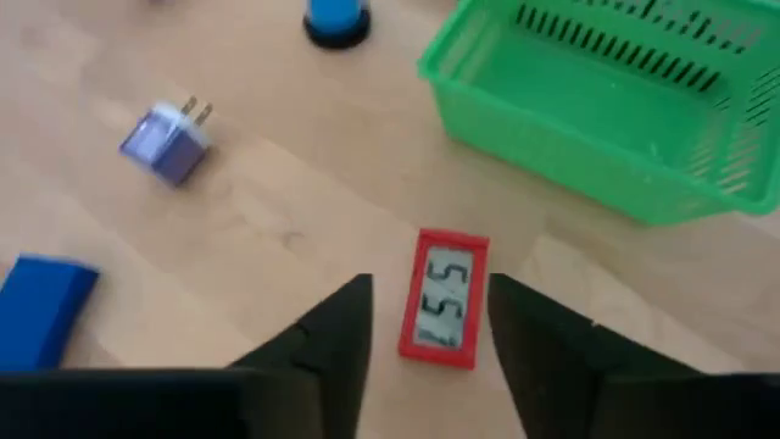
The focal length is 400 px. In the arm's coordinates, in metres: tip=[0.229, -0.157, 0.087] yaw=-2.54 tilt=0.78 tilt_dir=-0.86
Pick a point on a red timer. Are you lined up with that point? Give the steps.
Red timer: at (443, 312)
Going straight down, the gripper lands at: (433, 330)
Error right in the picture ≈ 0.006 m
Error up in the picture ≈ 0.008 m
Picture right, in the arm's axes = (cos(yaw), sin(yaw)) = (cos(-2.54), sin(-2.54)) = (-0.824, -0.566)
Picture up, in the arm's axes = (-sin(yaw), cos(yaw)) = (0.566, -0.824)
Move = error right × picture right + error up × picture up = 0.006 × (-0.824, -0.566) + 0.008 × (0.566, -0.824) = (0.000, -0.010) m
New position = tip + move = (0.229, -0.157) + (0.000, -0.010) = (0.229, -0.167) m
Length of the move = √(0.000² + (-0.010)²) = 0.010 m
Lined up (within 0.02 m)? 0.010 < 0.02, so yes
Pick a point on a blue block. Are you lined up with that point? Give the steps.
Blue block: at (46, 287)
Going straight down, the gripper lands at: (433, 330)
Error right in the picture ≈ -0.195 m
Error up in the picture ≈ 0.021 m
Picture right, in the arm's axes = (cos(yaw), sin(yaw)) = (cos(-2.54), sin(-2.54)) = (-0.824, -0.566)
Picture up, in the arm's axes = (-sin(yaw), cos(yaw)) = (0.566, -0.824)
Move = error right × picture right + error up × picture up = -0.195 × (-0.824, -0.566) + 0.021 × (0.566, -0.824) = (0.173, 0.093) m
New position = tip + move = (0.229, -0.157) + (0.173, 0.093) = (0.402, -0.064) m
Length of the move = √(0.173² + 0.093²) = 0.196 m
Lined up (within 0.02 m)? 0.196 ≥ 0.02, so no
